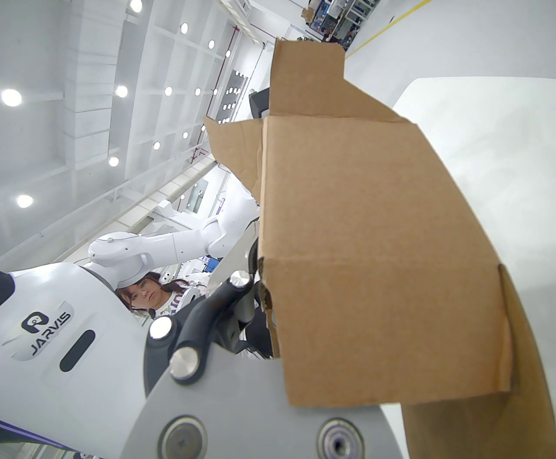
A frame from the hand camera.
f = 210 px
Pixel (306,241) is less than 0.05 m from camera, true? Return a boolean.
False
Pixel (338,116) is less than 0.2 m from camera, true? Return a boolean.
True
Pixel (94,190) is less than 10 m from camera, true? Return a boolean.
True
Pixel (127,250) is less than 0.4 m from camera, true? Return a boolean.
False
